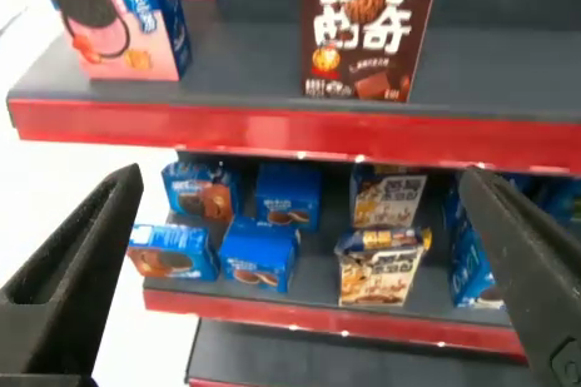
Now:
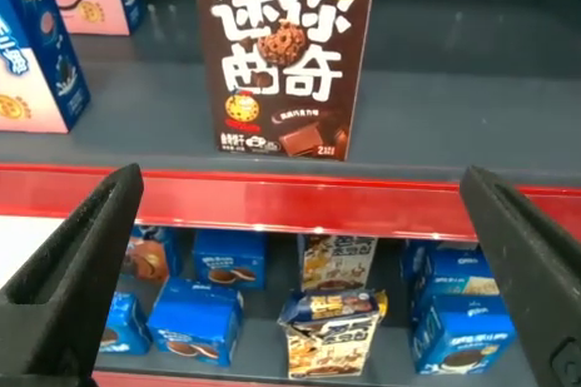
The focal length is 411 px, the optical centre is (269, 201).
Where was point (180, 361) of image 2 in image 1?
[244, 288]
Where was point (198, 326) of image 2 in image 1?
[262, 255]
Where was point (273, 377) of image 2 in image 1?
[325, 304]
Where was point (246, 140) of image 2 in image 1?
[326, 85]
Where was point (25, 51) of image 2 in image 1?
[156, 14]
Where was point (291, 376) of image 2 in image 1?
[341, 303]
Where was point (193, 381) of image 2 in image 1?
[255, 304]
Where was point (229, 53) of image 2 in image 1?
[321, 13]
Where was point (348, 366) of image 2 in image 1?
[393, 296]
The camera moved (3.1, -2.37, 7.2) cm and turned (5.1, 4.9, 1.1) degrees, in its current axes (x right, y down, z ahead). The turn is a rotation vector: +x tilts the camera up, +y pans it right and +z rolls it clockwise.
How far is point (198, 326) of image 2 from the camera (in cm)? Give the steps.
Match in image 1: (262, 255)
Lens distortion: small
Without the rotation = (262, 255) rotated by (-5.1, -4.9, -1.1) degrees = (228, 294)
Parallax in y = 294 - 326 = -32 px
Pixels from centre = 294 - 201 = 93 px
Depth = (focal length · move down - pixels from centre · move ahead) / parallax = (411 · (-2.37) - 93 · 7.2) / (-32) = (-974.07 - 669.6) / (-32) = -1643.67 / (-32) = 51.4 cm
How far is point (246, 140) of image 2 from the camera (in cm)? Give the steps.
Match in image 1: (326, 85)
Lens distortion: small
Without the rotation = (326, 85) rotated by (-5.1, -4.9, -1.1) degrees = (288, 124)
Parallax in x = 288 - 246 = 42 px
Pixels from centre = 288 - 269 = 19 px
Depth = (focal length · move right - pixels from centre · move ahead) / parallax = (411 · 3.1 - 19 · 7.2) / 42 = (1274.1 - 136.8) / 42 = 1137.3 / 42 = 27.1 cm
